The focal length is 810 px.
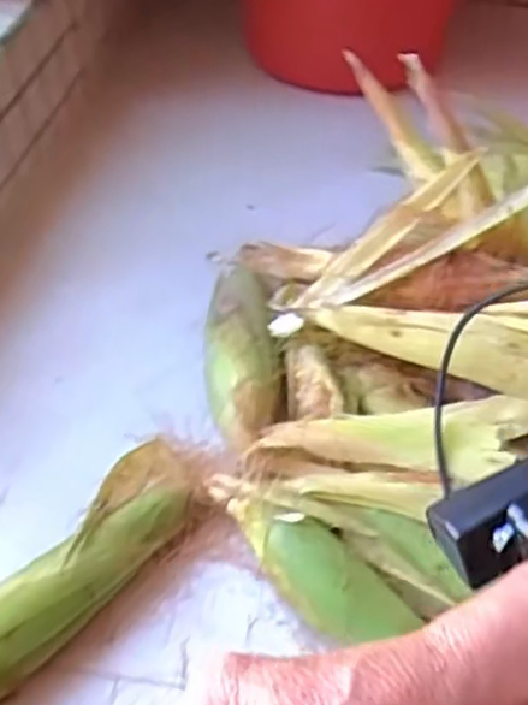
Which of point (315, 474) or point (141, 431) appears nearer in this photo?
point (315, 474)

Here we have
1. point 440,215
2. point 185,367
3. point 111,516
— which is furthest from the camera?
point 185,367

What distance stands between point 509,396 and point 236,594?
0.229 meters

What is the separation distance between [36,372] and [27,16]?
0.385 m

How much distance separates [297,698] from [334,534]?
0.898 ft

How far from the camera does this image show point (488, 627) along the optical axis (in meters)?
0.241

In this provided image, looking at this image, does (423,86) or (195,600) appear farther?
(423,86)

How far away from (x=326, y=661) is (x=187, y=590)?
0.298 metres

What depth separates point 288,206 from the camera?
1.093 m

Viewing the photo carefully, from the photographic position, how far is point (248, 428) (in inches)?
22.45

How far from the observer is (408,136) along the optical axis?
64.3 centimetres

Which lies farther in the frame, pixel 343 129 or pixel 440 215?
pixel 343 129

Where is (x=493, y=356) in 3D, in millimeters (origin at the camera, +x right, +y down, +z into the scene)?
(159, 3, 550)

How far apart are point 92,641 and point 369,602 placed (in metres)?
0.179

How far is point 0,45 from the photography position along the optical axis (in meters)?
0.793

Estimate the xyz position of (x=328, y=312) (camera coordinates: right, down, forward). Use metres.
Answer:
(0.048, -0.029, 0.590)

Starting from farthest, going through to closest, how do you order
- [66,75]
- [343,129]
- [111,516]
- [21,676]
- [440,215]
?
1. [343,129]
2. [66,75]
3. [440,215]
4. [111,516]
5. [21,676]

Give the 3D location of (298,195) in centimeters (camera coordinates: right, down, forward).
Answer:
(4.8, -20.5, 108.5)

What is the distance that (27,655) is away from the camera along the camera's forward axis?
459mm

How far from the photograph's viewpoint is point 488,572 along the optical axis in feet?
0.956

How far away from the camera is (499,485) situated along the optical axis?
30.9 cm

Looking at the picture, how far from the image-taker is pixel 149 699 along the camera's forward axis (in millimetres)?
473

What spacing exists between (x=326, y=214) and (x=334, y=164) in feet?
0.212
